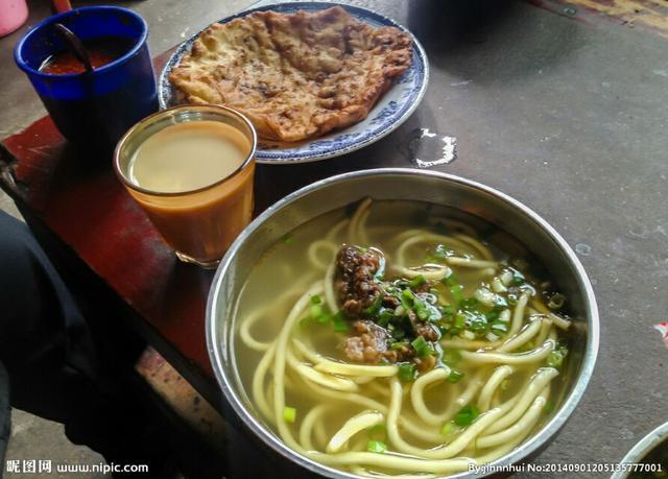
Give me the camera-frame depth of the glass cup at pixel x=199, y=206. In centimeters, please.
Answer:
Roughly 48.4 centimeters.
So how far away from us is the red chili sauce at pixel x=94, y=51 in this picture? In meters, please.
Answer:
0.594 meters, roughly.
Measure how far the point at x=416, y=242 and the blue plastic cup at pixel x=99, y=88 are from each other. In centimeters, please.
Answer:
Approximately 23.0 centimeters.
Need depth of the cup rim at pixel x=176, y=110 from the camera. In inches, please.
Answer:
Approximately 20.6 inches.
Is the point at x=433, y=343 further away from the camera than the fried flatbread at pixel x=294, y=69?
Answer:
No
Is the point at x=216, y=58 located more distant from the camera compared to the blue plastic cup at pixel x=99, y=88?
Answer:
Yes
